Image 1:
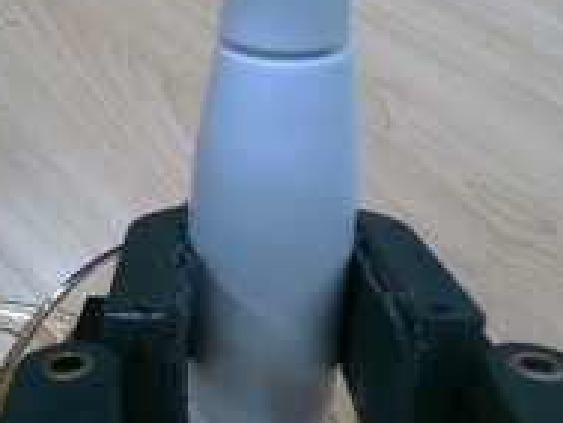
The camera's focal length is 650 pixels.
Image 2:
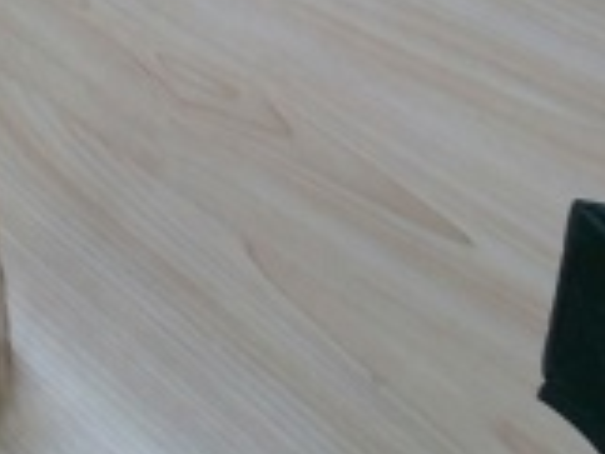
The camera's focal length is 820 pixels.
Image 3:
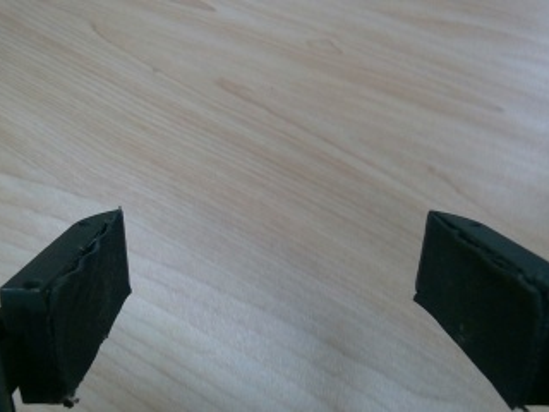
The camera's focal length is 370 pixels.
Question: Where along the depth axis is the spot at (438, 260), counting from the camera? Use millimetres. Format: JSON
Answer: {"estimate_mm": 91}

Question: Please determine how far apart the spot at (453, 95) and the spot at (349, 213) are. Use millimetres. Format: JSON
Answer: {"estimate_mm": 101}

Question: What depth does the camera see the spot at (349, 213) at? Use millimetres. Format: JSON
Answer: {"estimate_mm": 171}

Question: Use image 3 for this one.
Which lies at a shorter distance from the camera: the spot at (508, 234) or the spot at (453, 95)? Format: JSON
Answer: {"estimate": "spot at (508, 234)"}

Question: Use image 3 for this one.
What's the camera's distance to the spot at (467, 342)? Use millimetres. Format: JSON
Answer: {"estimate_mm": 83}

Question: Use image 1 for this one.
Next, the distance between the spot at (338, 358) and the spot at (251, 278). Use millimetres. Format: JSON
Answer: {"estimate_mm": 22}

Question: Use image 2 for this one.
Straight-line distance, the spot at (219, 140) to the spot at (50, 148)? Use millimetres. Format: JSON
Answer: {"estimate_mm": 59}

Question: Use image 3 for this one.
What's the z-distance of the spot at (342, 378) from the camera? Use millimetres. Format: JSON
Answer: {"estimate_mm": 137}

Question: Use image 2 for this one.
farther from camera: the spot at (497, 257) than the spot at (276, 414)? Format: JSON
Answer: {"estimate": true}

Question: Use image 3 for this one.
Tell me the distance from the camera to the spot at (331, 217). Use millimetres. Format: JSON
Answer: {"estimate_mm": 169}

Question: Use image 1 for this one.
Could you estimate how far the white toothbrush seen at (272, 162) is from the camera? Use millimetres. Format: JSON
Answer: {"estimate_mm": 82}

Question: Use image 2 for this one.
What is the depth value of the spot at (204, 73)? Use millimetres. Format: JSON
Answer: {"estimate_mm": 302}

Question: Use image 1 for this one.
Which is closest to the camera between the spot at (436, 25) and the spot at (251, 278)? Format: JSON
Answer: {"estimate": "spot at (251, 278)"}

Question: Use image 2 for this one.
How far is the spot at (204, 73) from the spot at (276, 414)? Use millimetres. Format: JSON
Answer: {"estimate_mm": 132}

